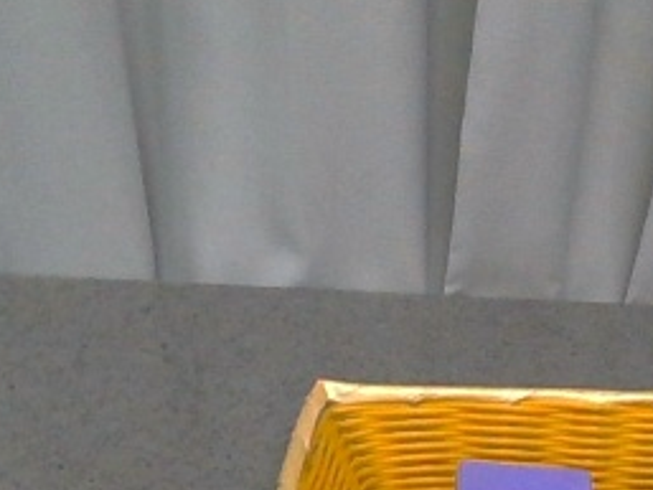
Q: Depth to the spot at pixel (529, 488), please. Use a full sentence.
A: The camera depth at the spot at pixel (529, 488) is 41.5 cm.
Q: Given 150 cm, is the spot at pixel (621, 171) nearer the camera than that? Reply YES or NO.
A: YES
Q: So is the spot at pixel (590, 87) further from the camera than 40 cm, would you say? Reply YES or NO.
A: YES
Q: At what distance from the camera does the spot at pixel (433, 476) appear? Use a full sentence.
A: From where the picture was taken, the spot at pixel (433, 476) is about 49.6 cm away.
